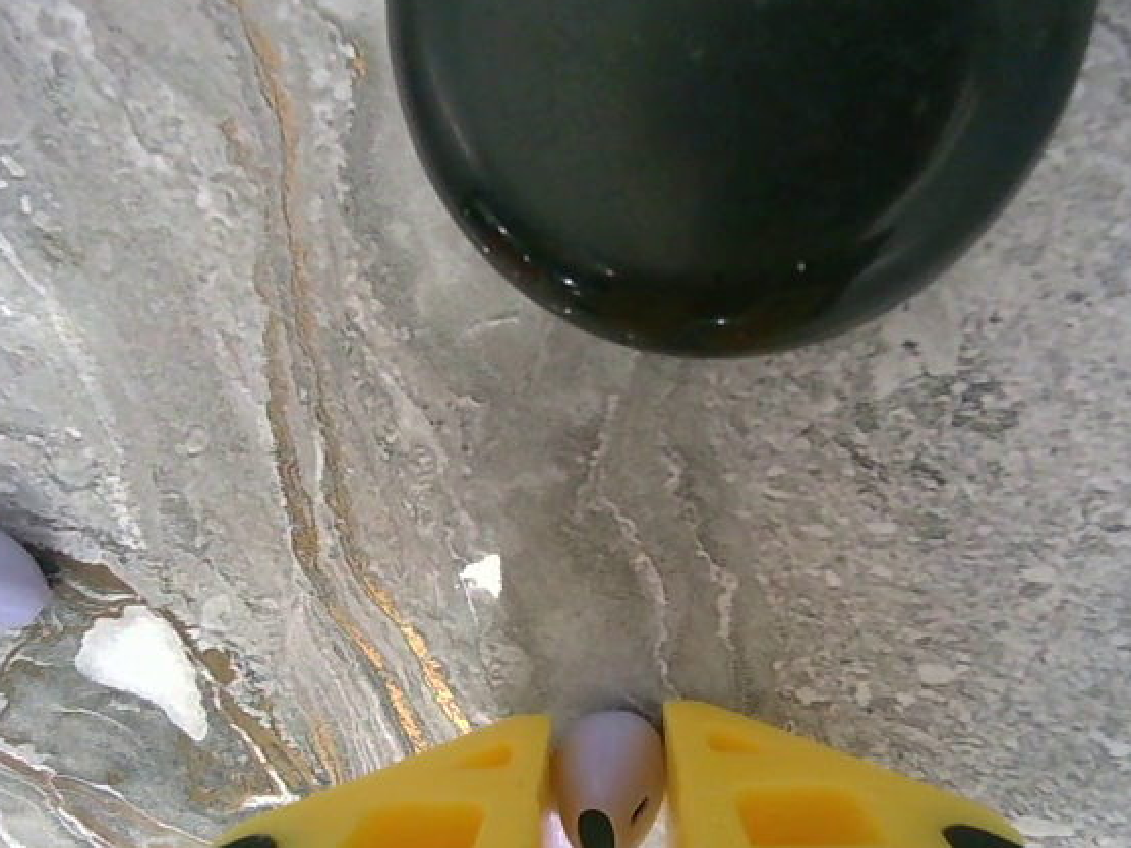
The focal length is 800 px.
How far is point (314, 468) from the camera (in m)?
0.092
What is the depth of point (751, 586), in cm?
8.6
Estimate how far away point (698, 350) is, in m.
0.063
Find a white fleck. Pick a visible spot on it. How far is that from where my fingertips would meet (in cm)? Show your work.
Where the fingertips would meet: at (607, 744), depth ≈ 9.3 cm
White fleck: at (133, 655), depth ≈ 10.9 cm
Forward = object depth - fingertip depth = 10.9 - 9.3 = 1.6 cm
Right of the fingertips ≈ -6.6 cm
Down from the fingertips ≈ -0.6 cm
Distance = √(forward² + right² + down²) = √(1.6² + (-6.6)² + (-0.6)²) = 6.8 cm
